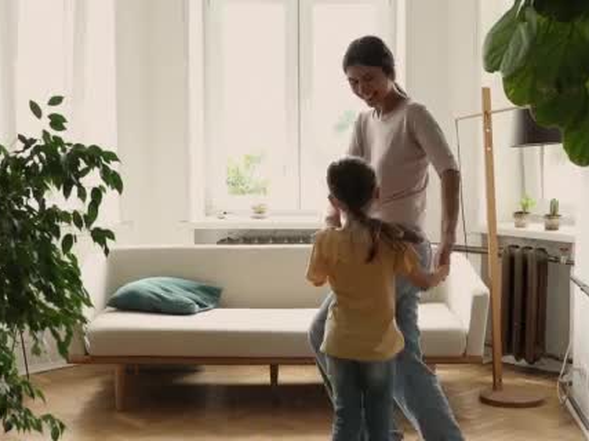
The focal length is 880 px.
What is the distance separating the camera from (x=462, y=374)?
4500mm

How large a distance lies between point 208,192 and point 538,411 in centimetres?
256

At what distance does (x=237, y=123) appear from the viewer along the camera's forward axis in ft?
18.3

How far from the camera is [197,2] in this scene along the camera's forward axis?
17.6 ft

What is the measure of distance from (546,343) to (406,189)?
236cm

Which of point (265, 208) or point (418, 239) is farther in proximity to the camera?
point (265, 208)

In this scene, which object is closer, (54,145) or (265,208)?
(54,145)

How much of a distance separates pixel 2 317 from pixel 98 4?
10.9 ft

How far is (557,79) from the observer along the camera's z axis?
2.05m

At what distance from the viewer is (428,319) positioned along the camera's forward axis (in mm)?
3870

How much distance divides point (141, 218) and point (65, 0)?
4.34 feet

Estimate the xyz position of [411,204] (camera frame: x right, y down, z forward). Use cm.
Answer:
(36, -5, 270)

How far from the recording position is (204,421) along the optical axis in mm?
3732

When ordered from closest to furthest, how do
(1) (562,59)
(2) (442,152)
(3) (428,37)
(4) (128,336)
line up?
(1) (562,59), (2) (442,152), (4) (128,336), (3) (428,37)

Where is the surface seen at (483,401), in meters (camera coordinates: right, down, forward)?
(0.86, 0.83, 4.02)

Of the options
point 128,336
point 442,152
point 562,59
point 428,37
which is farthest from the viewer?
point 428,37

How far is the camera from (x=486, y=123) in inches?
157

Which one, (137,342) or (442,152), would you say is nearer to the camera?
(442,152)

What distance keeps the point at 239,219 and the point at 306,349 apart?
167cm

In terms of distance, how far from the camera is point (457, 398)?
407 cm

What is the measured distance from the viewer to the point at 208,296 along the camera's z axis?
4307mm

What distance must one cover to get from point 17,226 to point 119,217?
10.2 feet

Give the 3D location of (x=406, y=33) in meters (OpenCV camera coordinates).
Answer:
(0.63, -1.06, 5.01)
